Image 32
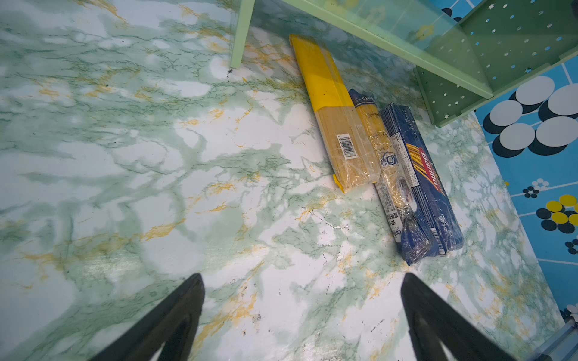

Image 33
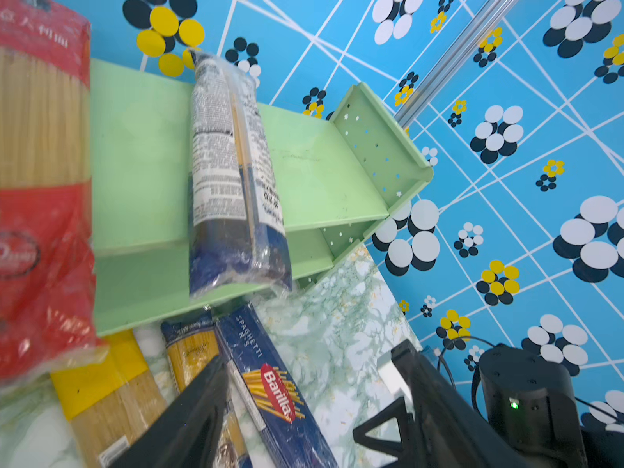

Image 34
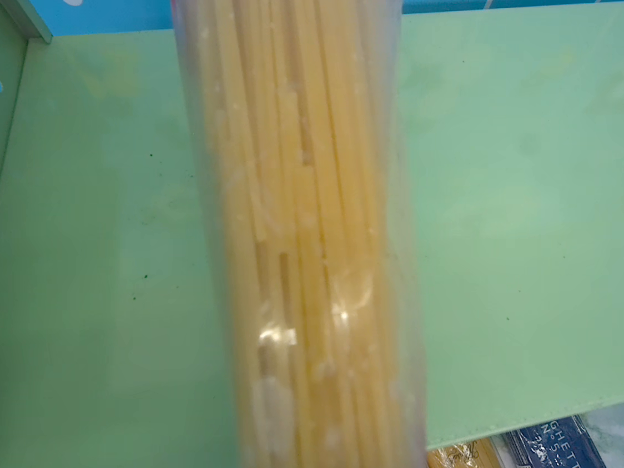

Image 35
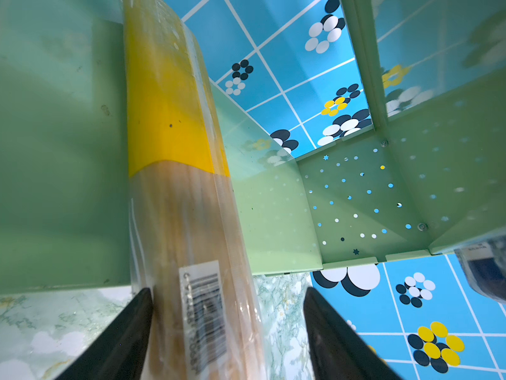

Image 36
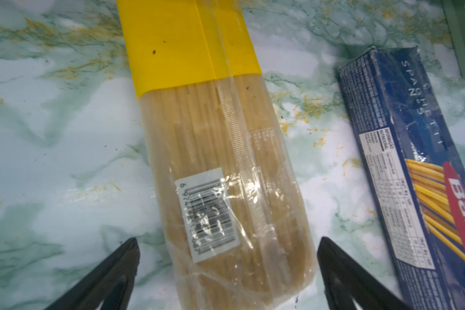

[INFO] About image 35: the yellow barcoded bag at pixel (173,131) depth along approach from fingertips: 0.06 m
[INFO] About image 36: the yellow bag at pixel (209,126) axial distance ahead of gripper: 0.03 m
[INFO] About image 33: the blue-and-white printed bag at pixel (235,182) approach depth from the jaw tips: 0.14 m
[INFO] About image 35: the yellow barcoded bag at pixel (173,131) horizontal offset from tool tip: left by 0.03 m
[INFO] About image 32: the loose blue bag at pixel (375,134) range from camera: 0.34 m
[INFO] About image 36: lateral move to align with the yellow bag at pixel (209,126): left by 0.01 m
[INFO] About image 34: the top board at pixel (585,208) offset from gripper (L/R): right by 0.11 m
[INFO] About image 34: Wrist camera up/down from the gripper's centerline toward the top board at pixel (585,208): up
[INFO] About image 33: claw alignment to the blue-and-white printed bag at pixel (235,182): left by 0.06 m, up by 0.02 m
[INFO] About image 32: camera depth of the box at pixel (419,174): 0.36 m
